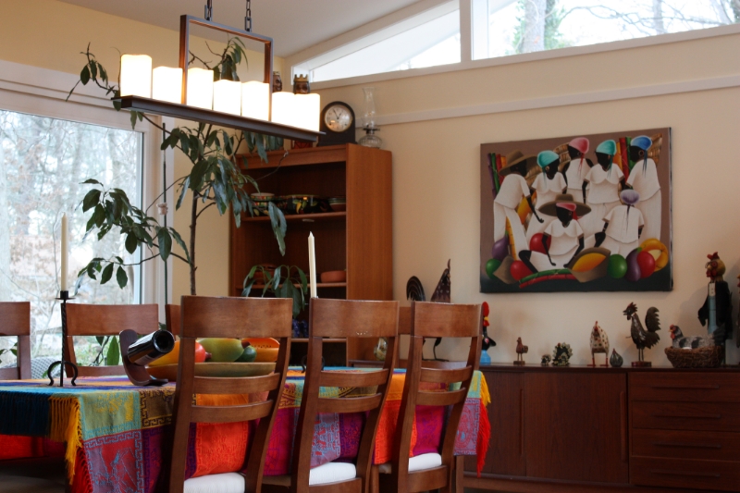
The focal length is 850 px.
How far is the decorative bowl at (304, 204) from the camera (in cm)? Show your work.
Edge pixels: (279, 205), (328, 203)
Physical size ≈ 30.5 cm
Size in pixels = √((328 − 279)² + (205 − 203)²) = 49 px
Distance from the camera = focal length × physical size / size in pixels = 850 × 30.5 / 49 = 529.1 cm
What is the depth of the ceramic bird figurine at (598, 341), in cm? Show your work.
Edge pixels: (594, 323), (595, 365)
Physical size ≈ 22.7 cm
Size in pixels = √((595 − 594)² + (365 − 323)²) = 42 px
Distance from the camera = focal length × physical size / size in pixels = 850 × 22.7 / 42 = 459.4 cm
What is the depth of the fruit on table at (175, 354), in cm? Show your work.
Edge pixels: (148, 364), (206, 358)
Physical size ≈ 15.8 cm
Size in pixels = √((206 − 148)² + (364 − 358)²) = 58 px
Distance from the camera = focal length × physical size / size in pixels = 850 × 15.8 / 58 = 231.6 cm
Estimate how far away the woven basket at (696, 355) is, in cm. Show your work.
Edge pixels: (667, 357), (722, 356)
Physical size ≈ 27.8 cm
Size in pixels = √((722 − 667)² + (357 − 356)²) = 55 px
Distance from the camera = focal length × physical size / size in pixels = 850 × 27.8 / 55 = 429.6 cm
